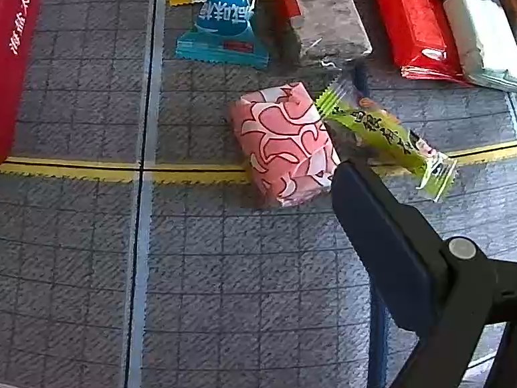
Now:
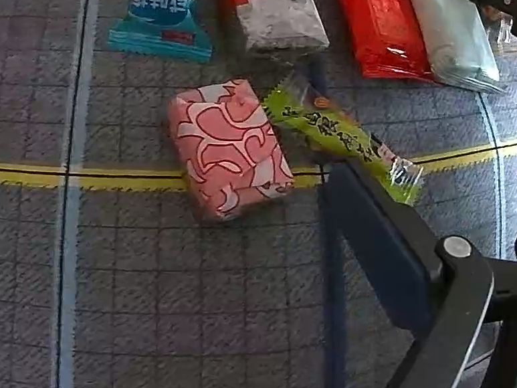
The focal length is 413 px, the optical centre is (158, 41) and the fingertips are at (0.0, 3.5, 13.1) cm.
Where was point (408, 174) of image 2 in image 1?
[443, 167]
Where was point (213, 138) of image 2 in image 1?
[274, 133]
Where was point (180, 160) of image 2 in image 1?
[244, 154]
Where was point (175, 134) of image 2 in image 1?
[239, 131]
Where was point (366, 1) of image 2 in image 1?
[403, 10]
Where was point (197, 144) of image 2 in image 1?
[260, 139]
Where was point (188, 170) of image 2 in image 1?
[251, 163]
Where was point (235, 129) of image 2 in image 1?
[293, 125]
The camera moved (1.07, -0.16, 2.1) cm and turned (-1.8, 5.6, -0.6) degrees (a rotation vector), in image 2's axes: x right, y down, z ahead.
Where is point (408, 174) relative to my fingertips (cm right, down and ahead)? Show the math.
In image 1: (443, 167)
Lens distortion: too large to triangulate
Depth ~ 14.1 cm
Right of the camera ~ 10.3 cm
Down from the camera ~ 5.5 cm
Offset = (right, down, depth) - fingertips = (10.3, 5.5, 14.1) - (0.0, 3.5, 13.1) = (10.3, 2.0, 1.0) cm
Is that point where the fingertips would close? no
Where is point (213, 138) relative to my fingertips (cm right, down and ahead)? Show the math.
In image 1: (274, 133)
Lens distortion: too large to triangulate
Depth ~ 13.8 cm
Right of the camera = (x - centre x) * depth / focal length = (213 - 158) * 13.8 / 413 = 1.8 cm
Down from the camera = (y - centre y) * depth / focal length = (138 - 41) * 13.8 / 413 = 3.2 cm
Offset = (right, down, depth) - fingertips = (1.8, 3.2, 13.8) - (0.0, 3.5, 13.1) = (1.8, -0.3, 0.7) cm
Is that point where the fingertips would close? maybe
